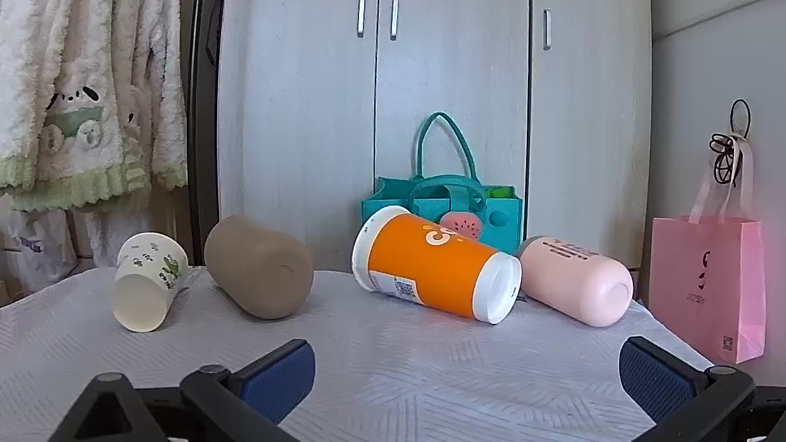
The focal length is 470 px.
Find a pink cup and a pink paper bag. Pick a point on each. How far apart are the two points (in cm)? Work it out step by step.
Pink cup: pixel (577, 279), depth ~ 37.8 cm
Pink paper bag: pixel (710, 282), depth ~ 80.7 cm
Gap across the image ~ 37.8 cm
Depth gap = 80.7 - 37.8 = 42.9 cm
Total distance = sqrt(gap across the image**2 + depth gap**2) = sqrt(37.8**2 + 42.9**2) = 57.2 cm
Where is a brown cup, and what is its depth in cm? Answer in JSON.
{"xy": [259, 267], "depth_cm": 34.4}
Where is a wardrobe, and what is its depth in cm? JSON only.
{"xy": [433, 15], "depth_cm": 95.2}
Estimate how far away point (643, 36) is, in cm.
107.5
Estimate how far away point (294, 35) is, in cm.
89.2
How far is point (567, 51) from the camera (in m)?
1.035
